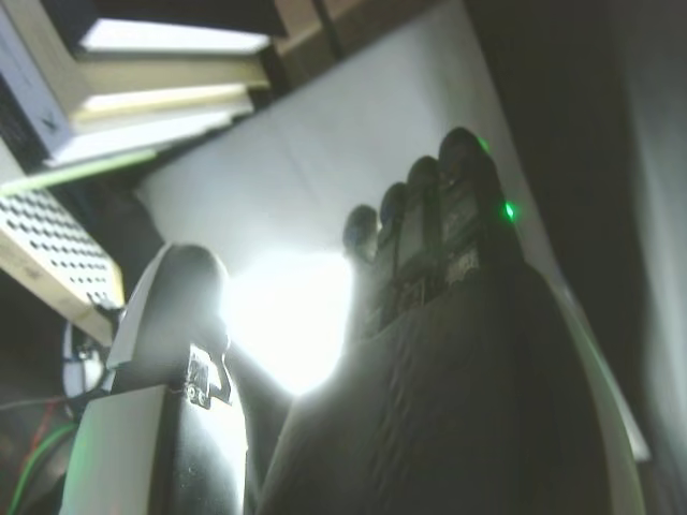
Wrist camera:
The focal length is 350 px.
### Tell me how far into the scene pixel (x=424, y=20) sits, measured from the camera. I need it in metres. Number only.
0.274

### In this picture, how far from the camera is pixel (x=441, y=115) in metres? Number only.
0.287

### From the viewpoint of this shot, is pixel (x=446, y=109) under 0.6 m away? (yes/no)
Yes

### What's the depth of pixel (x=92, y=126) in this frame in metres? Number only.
0.182

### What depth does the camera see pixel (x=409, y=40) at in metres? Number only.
0.277

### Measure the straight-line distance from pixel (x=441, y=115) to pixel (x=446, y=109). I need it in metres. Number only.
0.005

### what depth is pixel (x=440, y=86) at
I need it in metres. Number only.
0.283

